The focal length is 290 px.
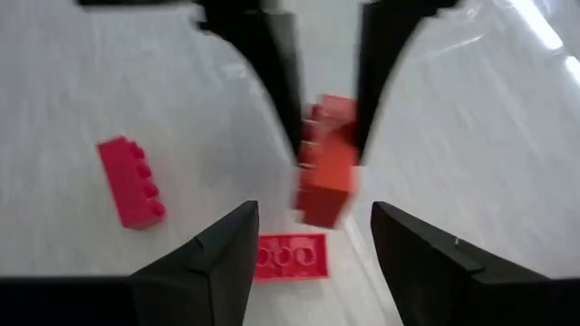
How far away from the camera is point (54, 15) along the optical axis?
270 millimetres

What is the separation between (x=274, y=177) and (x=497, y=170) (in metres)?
0.214

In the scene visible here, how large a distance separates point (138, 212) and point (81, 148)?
0.294ft

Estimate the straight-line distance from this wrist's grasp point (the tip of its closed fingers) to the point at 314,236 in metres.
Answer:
0.112

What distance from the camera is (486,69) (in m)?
0.316

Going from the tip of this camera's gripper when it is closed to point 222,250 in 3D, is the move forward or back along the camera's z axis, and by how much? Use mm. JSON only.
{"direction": "back", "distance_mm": 42}

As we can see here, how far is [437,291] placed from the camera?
70 mm

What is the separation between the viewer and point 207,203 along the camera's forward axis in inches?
9.23

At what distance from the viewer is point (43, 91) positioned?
24.5 centimetres

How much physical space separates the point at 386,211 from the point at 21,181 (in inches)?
10.48

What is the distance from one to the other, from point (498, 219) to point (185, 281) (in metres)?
0.297

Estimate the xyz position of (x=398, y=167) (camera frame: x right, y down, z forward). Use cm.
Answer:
(9.8, 0.4, 26.7)

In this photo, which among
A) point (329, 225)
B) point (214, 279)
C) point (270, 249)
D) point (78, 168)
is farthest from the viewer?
point (78, 168)

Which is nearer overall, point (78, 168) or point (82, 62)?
point (78, 168)

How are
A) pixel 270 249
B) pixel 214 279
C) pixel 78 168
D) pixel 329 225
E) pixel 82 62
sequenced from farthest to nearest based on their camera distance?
1. pixel 82 62
2. pixel 78 168
3. pixel 270 249
4. pixel 329 225
5. pixel 214 279

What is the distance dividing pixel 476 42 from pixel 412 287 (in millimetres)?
345

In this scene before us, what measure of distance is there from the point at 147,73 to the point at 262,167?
134 millimetres

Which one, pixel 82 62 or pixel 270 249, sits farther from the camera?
pixel 82 62

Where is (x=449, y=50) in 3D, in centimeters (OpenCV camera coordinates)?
(17.2, -12.2, 31.7)

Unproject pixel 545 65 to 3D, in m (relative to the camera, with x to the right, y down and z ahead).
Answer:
(0.287, -0.109, 0.328)

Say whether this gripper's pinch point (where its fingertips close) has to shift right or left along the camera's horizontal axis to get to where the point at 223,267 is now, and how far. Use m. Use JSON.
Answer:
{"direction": "left", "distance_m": 0.025}

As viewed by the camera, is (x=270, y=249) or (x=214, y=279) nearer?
(x=214, y=279)

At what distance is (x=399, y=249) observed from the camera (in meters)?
0.088

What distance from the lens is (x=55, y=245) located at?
211mm

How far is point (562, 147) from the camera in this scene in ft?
0.974

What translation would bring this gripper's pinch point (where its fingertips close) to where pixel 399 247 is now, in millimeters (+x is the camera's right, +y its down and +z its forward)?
(22, 7, -21)

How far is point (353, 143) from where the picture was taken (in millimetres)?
133
